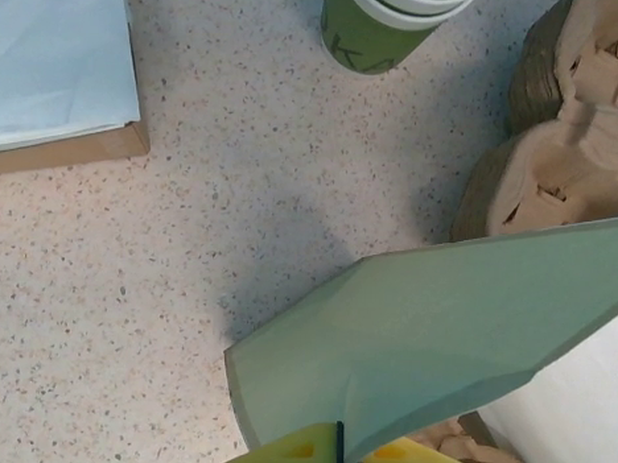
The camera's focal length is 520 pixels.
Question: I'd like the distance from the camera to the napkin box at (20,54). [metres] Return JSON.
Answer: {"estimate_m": 0.29}

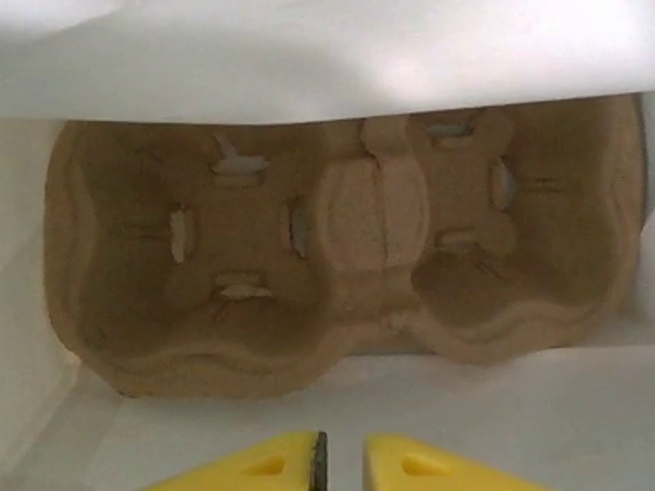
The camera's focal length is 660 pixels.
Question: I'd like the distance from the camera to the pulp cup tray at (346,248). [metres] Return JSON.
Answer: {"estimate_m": 0.22}

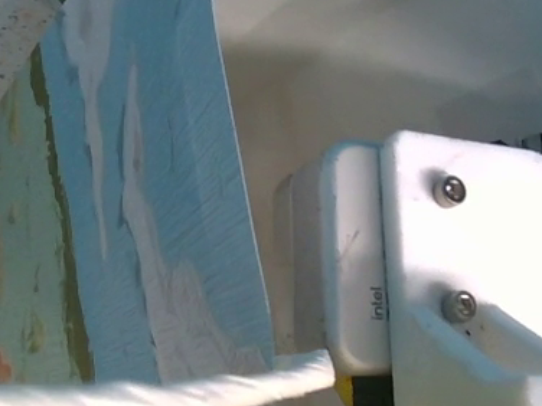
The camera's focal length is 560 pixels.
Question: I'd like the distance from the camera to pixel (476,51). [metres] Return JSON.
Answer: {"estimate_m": 0.21}

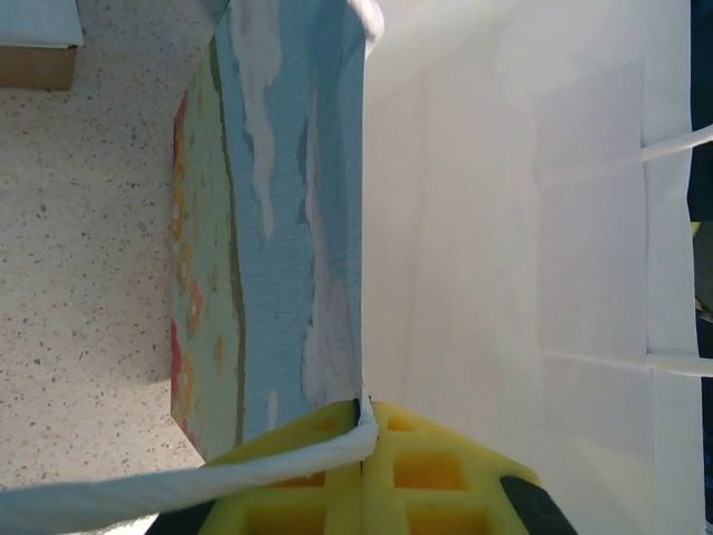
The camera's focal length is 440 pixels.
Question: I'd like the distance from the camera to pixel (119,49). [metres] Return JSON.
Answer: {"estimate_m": 0.34}

